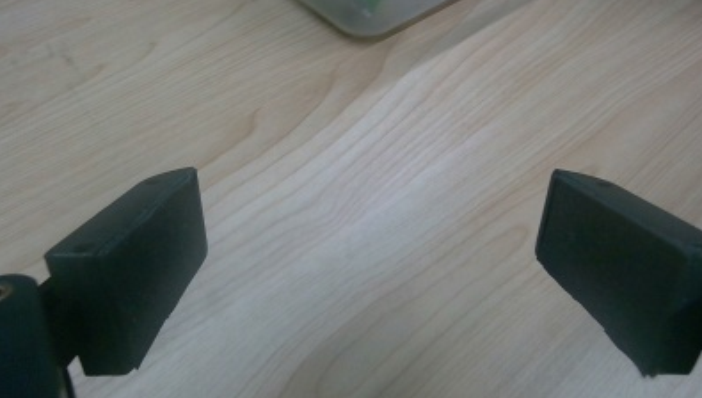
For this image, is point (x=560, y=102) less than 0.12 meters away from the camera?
no
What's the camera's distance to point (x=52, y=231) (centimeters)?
approx. 16.3 centimeters
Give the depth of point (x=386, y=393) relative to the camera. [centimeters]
approx. 12.6 centimeters
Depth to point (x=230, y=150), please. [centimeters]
approx. 18.7 centimeters
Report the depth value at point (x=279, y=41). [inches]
approx. 9.3 inches
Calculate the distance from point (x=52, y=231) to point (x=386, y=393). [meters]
approx. 0.153 meters
